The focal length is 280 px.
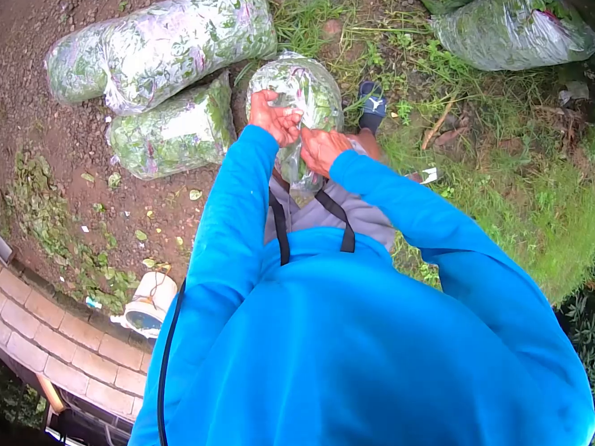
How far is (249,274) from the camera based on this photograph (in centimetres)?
33.9

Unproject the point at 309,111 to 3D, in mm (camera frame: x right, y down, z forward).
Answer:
(23, -224, 522)

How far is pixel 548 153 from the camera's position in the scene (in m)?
1.129

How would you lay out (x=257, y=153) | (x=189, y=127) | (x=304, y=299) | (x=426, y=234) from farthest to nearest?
1. (x=189, y=127)
2. (x=257, y=153)
3. (x=426, y=234)
4. (x=304, y=299)

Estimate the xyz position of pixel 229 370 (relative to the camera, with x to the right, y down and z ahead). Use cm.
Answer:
(-5.9, 12.7, 20.7)

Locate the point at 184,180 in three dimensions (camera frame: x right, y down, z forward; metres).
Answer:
(-0.541, -0.207, 1.231)

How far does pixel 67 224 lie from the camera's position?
4.386 feet

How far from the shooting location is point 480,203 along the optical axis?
1.288 metres

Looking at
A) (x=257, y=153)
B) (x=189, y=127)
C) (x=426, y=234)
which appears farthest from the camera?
(x=189, y=127)

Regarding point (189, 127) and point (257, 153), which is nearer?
point (257, 153)

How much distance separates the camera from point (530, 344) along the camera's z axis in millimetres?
136

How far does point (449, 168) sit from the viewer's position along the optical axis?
1.172 meters

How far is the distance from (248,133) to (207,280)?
9.39 inches

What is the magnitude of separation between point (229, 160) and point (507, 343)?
16.01 inches

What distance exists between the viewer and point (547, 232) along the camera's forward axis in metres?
1.438

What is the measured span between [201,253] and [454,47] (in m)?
1.102

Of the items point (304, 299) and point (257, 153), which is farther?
point (257, 153)

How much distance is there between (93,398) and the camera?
1309mm

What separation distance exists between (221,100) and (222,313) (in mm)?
809

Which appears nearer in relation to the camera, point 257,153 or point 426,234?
point 426,234

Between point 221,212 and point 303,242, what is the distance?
0.204 meters

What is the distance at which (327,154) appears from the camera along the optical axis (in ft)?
1.587

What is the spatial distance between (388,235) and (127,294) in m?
1.929
